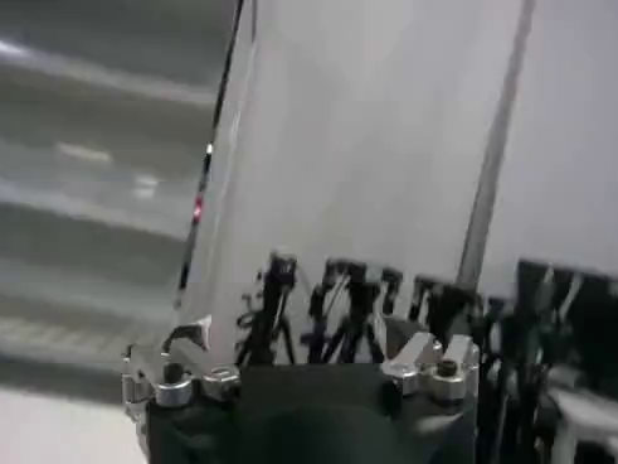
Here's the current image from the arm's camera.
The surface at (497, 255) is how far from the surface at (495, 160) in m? 0.40 m
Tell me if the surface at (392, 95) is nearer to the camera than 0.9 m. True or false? false
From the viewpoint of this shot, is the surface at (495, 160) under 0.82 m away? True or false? false
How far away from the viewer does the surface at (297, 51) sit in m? 1.50 m
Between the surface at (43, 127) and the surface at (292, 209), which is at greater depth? the surface at (292, 209)
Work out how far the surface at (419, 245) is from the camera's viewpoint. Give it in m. 1.71 m
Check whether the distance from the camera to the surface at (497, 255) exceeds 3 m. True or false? false
